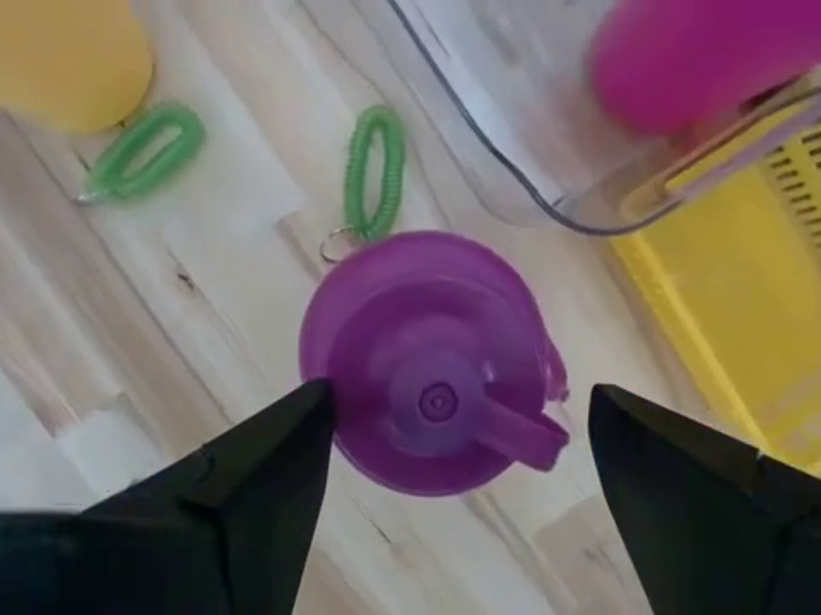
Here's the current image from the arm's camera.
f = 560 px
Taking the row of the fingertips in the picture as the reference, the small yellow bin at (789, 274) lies above it.
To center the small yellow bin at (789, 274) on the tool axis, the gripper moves 20 cm right and 3 cm down.
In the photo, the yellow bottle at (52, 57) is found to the left of the gripper.
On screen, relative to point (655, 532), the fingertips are higher.
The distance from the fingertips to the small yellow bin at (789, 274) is 28 cm.
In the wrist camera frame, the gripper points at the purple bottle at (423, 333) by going up.
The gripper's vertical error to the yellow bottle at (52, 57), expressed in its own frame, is 7 cm up.
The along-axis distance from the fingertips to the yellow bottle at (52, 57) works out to 12 cm.
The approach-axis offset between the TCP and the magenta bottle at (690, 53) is 14 cm.
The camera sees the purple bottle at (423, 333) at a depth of 11 cm.
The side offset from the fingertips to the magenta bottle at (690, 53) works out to 10 cm right.
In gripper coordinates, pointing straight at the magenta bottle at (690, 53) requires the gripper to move up.
